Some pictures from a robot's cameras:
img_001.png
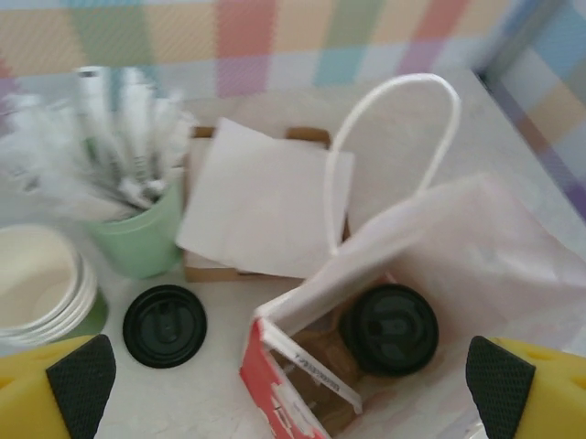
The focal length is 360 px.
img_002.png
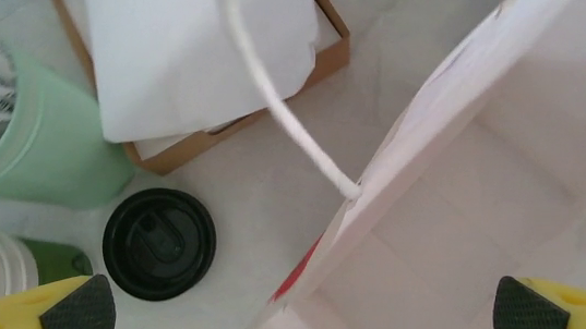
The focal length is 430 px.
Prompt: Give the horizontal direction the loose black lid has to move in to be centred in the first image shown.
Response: Right

